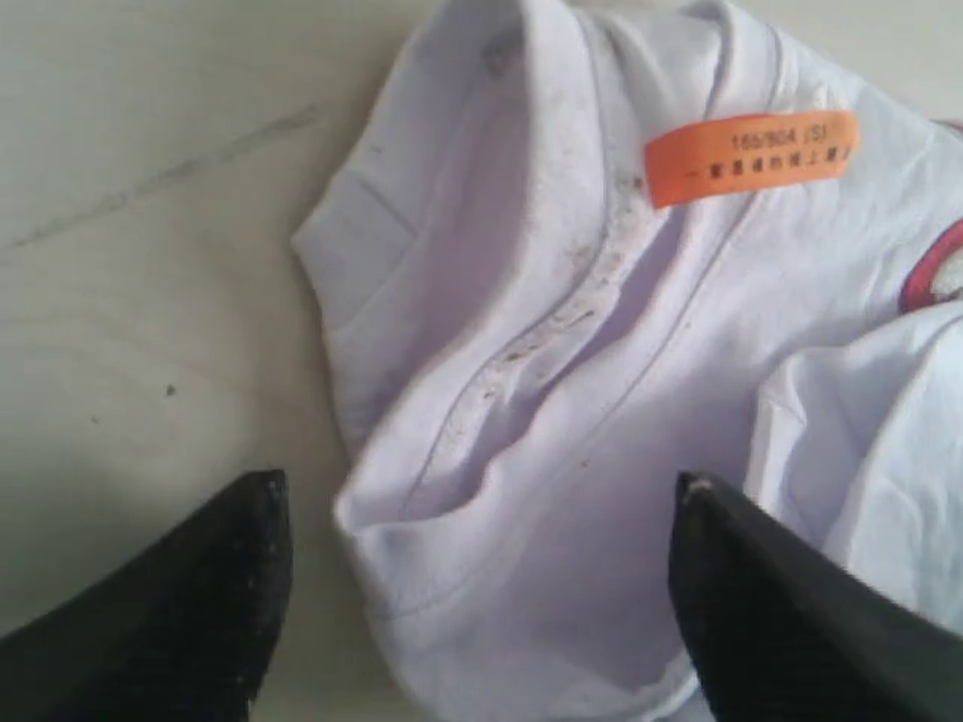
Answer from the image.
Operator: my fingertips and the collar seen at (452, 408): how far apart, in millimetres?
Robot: 25 millimetres
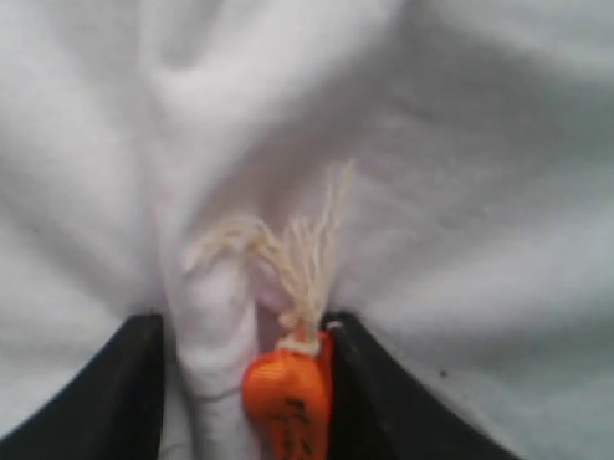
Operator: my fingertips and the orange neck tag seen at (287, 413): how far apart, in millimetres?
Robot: 20 millimetres
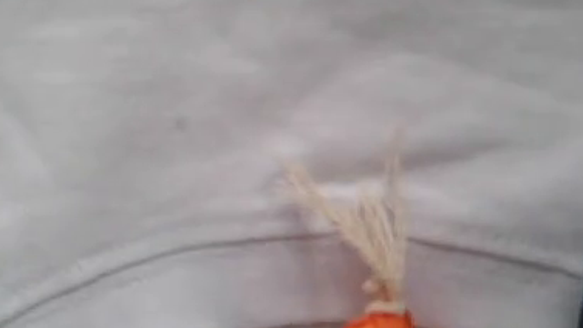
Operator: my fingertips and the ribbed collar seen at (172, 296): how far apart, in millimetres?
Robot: 33 millimetres
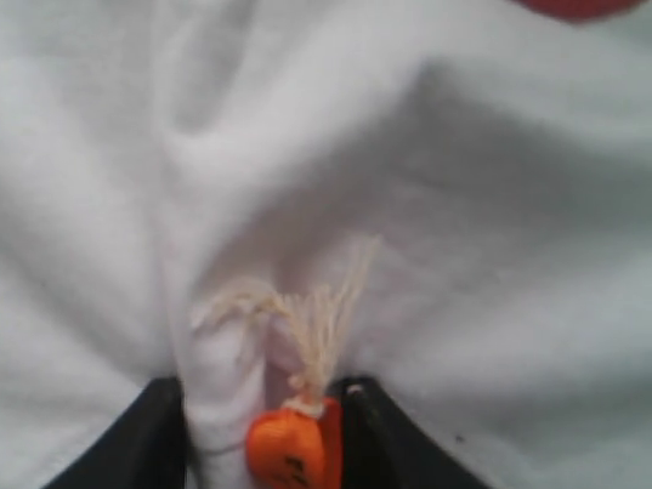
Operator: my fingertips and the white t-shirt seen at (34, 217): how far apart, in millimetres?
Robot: 60 millimetres
